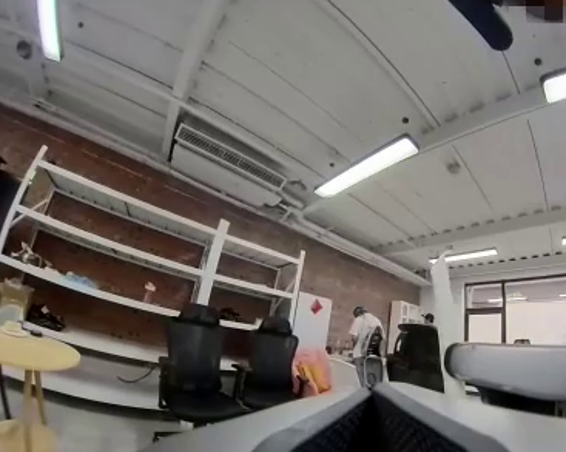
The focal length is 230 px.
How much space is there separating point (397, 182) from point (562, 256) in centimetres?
348.4

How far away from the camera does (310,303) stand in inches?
98.25

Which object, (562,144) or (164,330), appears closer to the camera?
(562,144)

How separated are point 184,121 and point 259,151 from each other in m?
0.80

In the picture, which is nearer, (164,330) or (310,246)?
(164,330)

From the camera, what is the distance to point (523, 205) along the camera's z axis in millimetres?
1787

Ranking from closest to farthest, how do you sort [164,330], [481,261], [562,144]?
[562,144], [164,330], [481,261]

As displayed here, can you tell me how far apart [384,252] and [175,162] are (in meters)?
3.38

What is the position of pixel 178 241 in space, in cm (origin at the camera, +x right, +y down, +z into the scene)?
(-113.3, 13.7, 258.1)

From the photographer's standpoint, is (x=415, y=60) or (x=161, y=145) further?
(x=161, y=145)

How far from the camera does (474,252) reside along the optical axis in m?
2.56

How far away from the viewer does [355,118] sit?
184.3cm

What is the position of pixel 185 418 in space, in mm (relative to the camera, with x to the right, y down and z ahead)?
(-659, 1066, 1117)

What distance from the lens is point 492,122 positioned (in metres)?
1.16

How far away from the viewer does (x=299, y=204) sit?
3.07 m

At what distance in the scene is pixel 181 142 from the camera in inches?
90.23

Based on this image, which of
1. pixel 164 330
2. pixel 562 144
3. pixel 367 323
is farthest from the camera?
pixel 367 323

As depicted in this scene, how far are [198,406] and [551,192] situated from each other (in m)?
3.67

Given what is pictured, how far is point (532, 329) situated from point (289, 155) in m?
4.96

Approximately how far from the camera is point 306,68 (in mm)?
1601

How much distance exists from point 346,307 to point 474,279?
285.1cm

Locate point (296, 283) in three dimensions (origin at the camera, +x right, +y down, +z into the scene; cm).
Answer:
(13.4, 60.8, 248.0)

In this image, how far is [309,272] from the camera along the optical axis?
3.27 meters
